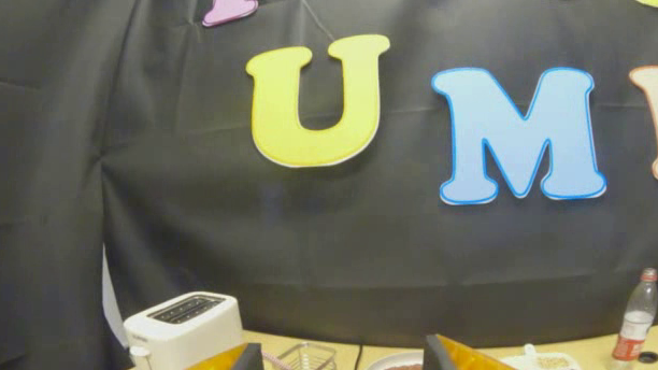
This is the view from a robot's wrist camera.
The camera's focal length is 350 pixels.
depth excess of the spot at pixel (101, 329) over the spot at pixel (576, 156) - 0.153 m.
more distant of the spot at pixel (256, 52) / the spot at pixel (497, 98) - The spot at pixel (256, 52).
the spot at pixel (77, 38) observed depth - 0.771 m.
